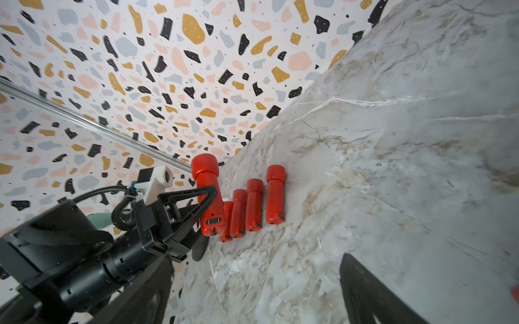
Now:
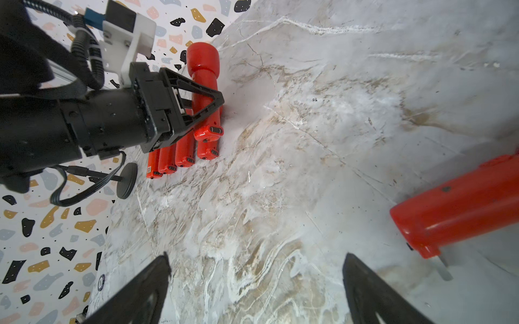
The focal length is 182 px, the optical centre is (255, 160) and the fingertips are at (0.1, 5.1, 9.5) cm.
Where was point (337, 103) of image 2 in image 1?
[405, 166]
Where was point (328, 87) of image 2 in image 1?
[390, 152]
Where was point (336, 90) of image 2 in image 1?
[400, 154]
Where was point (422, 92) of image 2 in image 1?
[508, 151]
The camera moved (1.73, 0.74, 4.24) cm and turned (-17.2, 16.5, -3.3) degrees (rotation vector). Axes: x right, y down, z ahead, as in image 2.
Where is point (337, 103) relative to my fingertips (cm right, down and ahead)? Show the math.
Same point in image 1: (405, 166)
Lens distortion: small, but non-square pixels can throw off triangulation
Depth by eye ≈ 23.5 cm
Right of the camera ≈ 10.6 cm
Down from the camera ≈ -6.9 cm
Offset = (right, down, depth) − fingertips = (10.6, -6.9, 23.5) − (0.1, 5.1, 9.5) = (10.5, -12.0, 14.0) cm
Between the fingers? no
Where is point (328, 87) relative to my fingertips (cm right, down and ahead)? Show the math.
Same point in image 1: (390, 152)
Lens distortion: small, but non-square pixels can throw off triangulation
Depth by eye ≈ 24.9 cm
Right of the camera ≈ 9.9 cm
Down from the camera ≈ -9.4 cm
Offset = (right, down, depth) − fingertips = (9.9, -9.4, 24.9) − (0.1, 5.1, 9.5) = (9.8, -14.5, 15.4) cm
Between the fingers? no
